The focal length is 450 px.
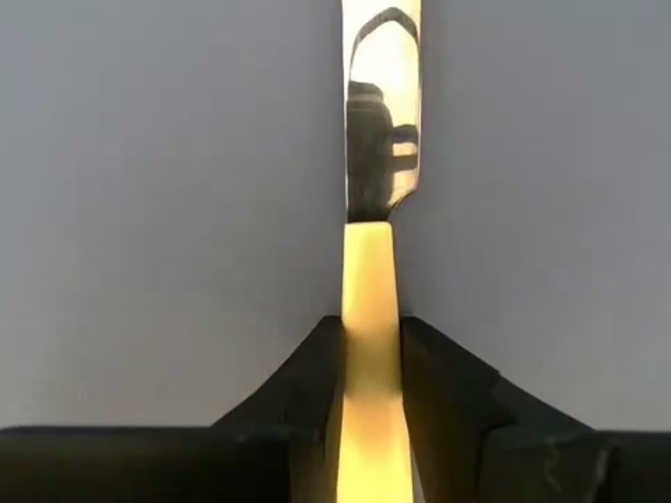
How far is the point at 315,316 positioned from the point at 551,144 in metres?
0.058

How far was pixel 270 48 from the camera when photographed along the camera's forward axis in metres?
0.085

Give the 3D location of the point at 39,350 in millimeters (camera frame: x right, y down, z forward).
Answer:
(-65, 22, 98)

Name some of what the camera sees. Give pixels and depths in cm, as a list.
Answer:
- yellow-handled knife (375, 210): 9.2 cm

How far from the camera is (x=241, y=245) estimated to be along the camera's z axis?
0.093 m

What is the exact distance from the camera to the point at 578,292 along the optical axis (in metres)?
0.094

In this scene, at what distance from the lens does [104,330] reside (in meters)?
0.096

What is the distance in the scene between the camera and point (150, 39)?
0.280 ft

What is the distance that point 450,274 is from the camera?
0.310 feet

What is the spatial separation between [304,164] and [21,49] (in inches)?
2.32

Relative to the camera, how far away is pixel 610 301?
94mm

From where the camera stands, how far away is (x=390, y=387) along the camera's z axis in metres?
0.092

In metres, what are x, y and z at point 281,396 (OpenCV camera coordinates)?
(-0.008, 0.021, 0.066)

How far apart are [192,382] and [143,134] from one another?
2.09 inches

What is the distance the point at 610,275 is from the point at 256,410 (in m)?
0.076
